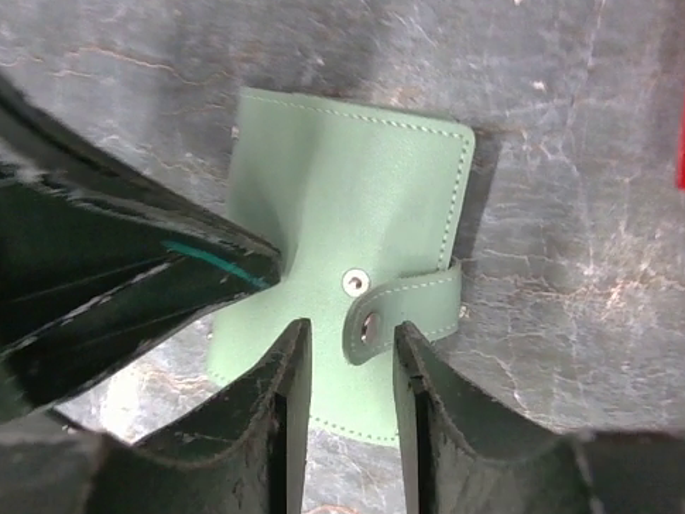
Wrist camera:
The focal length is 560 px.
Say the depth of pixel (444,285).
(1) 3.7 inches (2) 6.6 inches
2
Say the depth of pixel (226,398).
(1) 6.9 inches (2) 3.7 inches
2
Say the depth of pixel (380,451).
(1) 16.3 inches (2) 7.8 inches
2
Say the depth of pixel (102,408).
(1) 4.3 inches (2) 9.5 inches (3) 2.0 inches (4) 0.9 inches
2
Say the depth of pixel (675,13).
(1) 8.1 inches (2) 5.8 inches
2
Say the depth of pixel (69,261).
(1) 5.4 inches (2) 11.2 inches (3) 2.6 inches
1
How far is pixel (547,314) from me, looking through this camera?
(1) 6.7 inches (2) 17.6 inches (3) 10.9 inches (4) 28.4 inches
1
